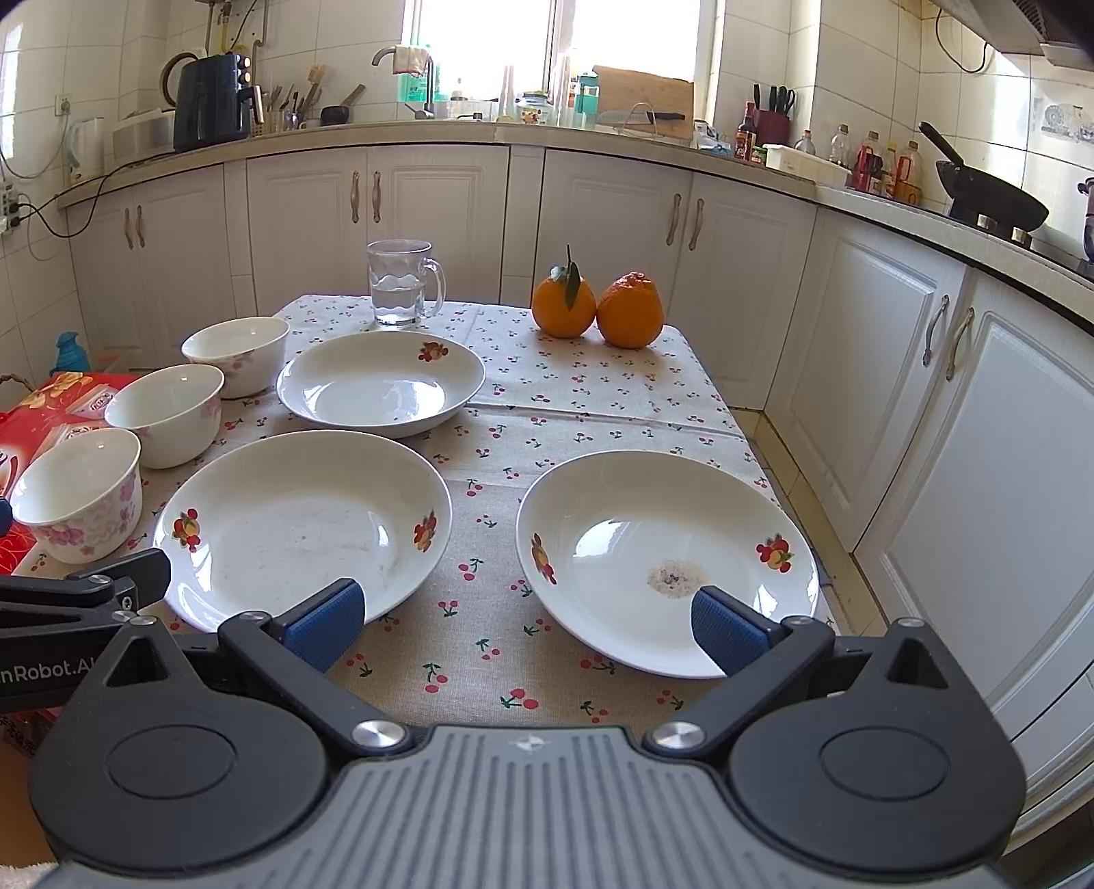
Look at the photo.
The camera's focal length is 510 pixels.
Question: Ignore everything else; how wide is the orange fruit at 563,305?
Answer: About 7.6 cm

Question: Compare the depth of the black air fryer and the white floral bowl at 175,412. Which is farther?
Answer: The black air fryer

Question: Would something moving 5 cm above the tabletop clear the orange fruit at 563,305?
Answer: No

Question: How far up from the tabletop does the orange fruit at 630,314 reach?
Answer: About 8.5 cm

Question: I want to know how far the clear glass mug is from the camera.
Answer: About 54.3 cm

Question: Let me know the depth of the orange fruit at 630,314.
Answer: About 56.7 cm

